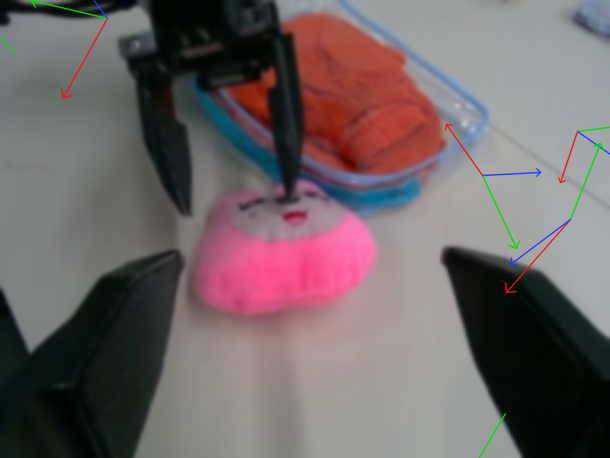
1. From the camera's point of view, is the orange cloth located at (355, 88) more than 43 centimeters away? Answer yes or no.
No
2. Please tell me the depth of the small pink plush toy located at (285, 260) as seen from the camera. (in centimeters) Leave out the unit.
17.8
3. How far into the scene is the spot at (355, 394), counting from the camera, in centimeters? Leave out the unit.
19.0
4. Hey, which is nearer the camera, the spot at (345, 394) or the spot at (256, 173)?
spot at (345, 394)
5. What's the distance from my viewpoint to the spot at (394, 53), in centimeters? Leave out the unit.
32.9
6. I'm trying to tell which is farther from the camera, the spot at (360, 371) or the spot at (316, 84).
spot at (316, 84)
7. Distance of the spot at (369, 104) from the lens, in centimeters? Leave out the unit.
29.3
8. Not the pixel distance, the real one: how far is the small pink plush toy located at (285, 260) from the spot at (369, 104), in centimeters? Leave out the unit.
17.2
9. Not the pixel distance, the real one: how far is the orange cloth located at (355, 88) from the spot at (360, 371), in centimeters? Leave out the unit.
21.7
